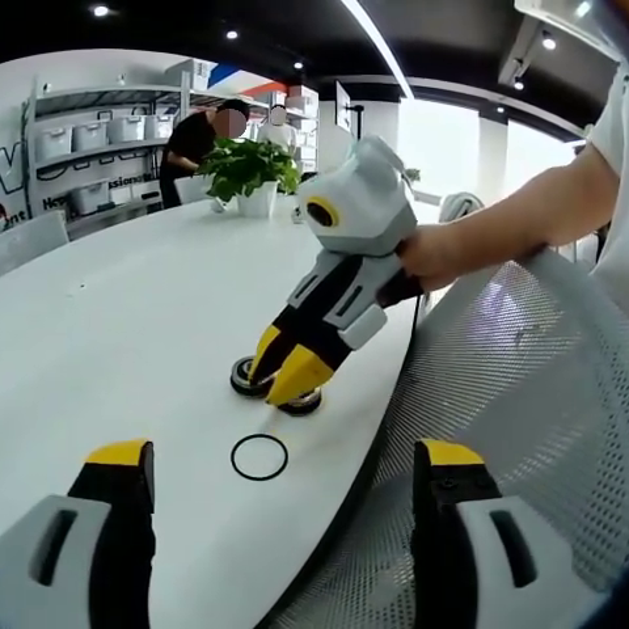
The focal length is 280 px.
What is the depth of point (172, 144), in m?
1.334
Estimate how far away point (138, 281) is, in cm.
47.4
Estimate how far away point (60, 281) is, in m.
0.495
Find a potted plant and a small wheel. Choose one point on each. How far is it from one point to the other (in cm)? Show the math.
Potted plant: pixel (248, 169), depth ≈ 80.0 cm
Small wheel: pixel (300, 406), depth ≈ 23.3 cm
Gap in the image plane ≈ 58.0 cm
Depth gap = 80.0 − 23.3 = 56.7 cm
Distance = √(gap in the image plane² + depth gap²) = √(58.0² + 56.7²) = 81.1 cm
